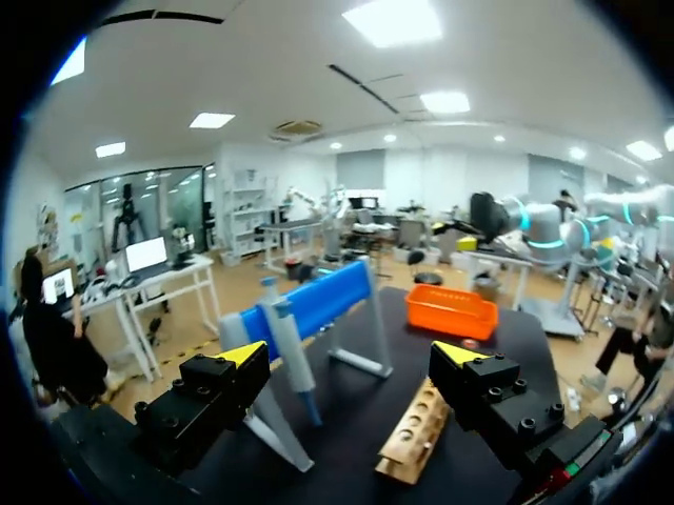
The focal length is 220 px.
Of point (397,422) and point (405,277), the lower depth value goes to point (397,422).
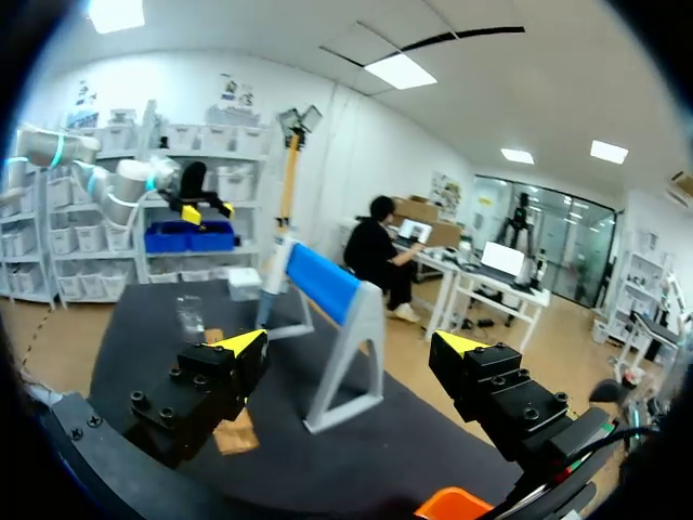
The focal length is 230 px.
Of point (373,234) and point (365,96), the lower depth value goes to point (373,234).
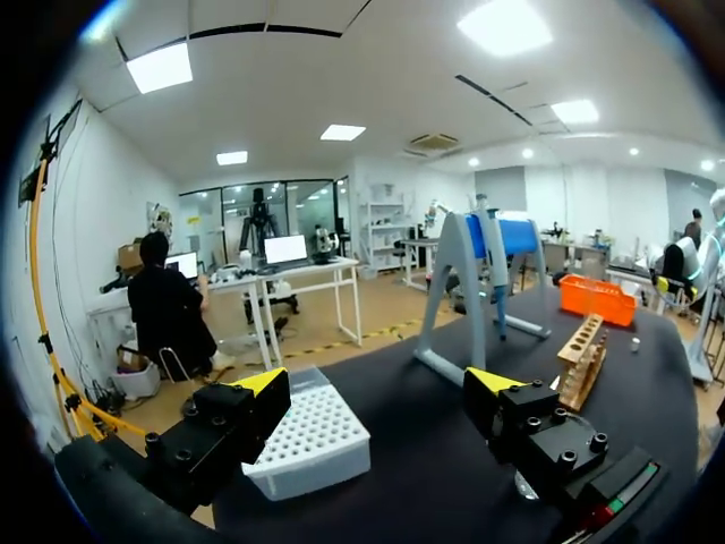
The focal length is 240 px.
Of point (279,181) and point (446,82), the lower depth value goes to point (446,82).
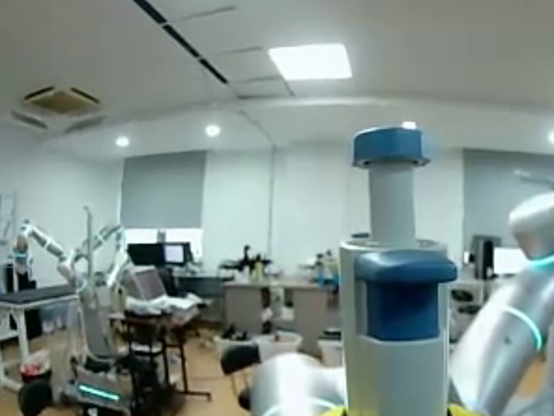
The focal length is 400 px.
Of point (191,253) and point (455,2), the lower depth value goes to point (455,2).
